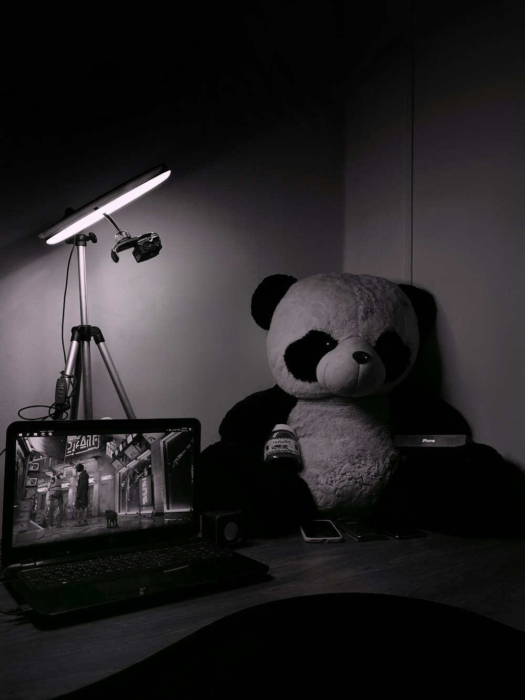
the laptop keyboard camera depth:
1.1 metres
larger_object the camera on tripod vs the laptop keyboard:
the laptop keyboard
estimated depth of the camera on tripod:
1.4 metres
